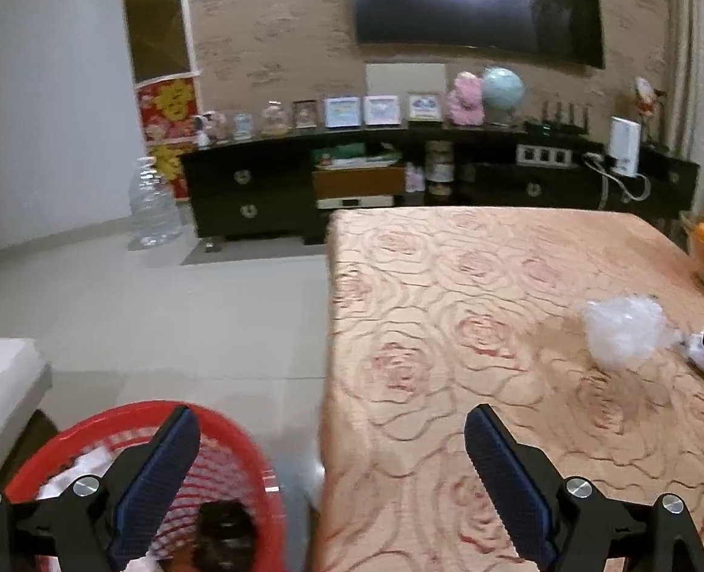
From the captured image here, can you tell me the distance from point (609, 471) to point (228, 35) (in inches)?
76.93

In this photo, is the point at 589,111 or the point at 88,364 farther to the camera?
the point at 589,111

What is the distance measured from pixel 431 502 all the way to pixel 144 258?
170.4 centimetres

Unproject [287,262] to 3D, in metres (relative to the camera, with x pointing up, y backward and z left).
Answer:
(0.090, -1.398, 0.240)

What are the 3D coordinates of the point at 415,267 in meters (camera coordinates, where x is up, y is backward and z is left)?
(0.024, -0.486, -0.082)

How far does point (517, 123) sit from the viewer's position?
4.669 ft

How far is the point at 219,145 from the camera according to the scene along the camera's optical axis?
4.293 ft

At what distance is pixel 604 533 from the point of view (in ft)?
0.166

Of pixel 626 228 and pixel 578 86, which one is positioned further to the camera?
pixel 578 86

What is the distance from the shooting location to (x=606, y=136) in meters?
1.626

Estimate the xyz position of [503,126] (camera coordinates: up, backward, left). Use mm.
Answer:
(648, -1341, -611)

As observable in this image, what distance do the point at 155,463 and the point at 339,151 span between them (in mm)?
1444

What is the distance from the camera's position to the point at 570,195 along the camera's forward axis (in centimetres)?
130.9

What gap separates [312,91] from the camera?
1.593 meters

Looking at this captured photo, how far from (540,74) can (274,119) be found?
1307mm

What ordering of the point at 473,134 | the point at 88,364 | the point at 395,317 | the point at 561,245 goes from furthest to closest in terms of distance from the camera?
1. the point at 473,134
2. the point at 88,364
3. the point at 561,245
4. the point at 395,317

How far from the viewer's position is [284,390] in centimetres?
85.7

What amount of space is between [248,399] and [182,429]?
31.30 inches

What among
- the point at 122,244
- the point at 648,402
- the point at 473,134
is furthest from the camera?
the point at 122,244

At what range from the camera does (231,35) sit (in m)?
1.428

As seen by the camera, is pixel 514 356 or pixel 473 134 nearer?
pixel 514 356

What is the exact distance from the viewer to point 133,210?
1612mm

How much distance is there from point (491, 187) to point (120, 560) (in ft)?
4.791
